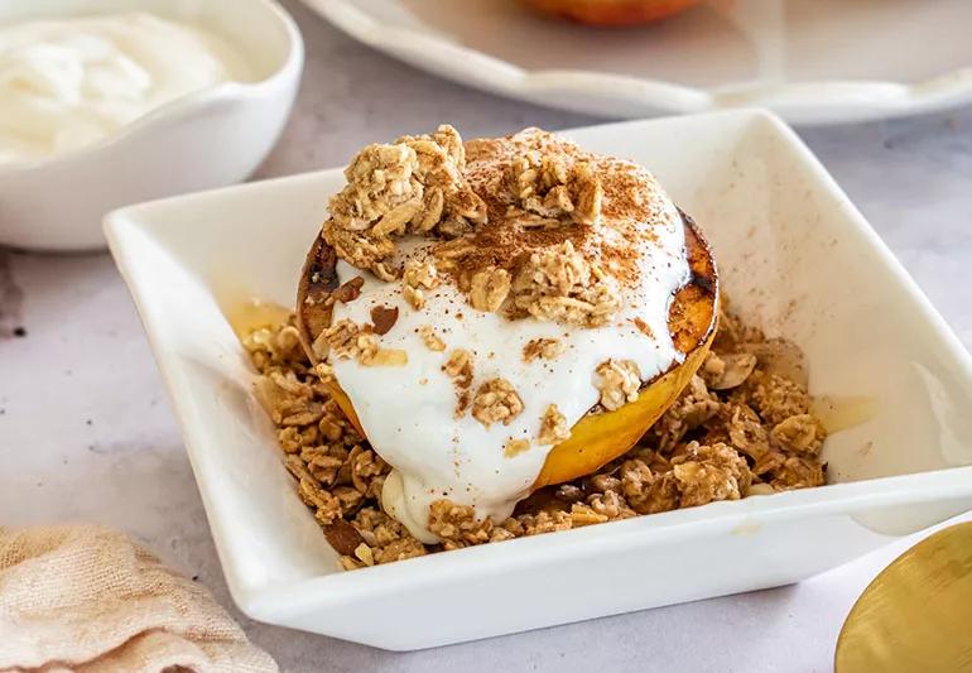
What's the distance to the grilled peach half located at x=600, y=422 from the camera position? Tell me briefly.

The grilled peach half located at x=600, y=422 appears at a camera distance of 33.1 cm.

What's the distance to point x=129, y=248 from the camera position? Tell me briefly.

Point x=129, y=248 appears at a camera distance of 37.3 cm.

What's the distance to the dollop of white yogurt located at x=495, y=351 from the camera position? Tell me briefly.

The dollop of white yogurt located at x=495, y=351 appears at a camera distance of 33.0 cm.

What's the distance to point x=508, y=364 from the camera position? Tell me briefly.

Point x=508, y=364 appears at a camera distance of 32.8 cm.

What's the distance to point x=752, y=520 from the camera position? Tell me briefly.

Point x=752, y=520 appears at a camera distance of 31.2 cm.

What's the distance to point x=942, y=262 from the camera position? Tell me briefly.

Point x=942, y=262 appears at a camera distance of 45.6 cm.

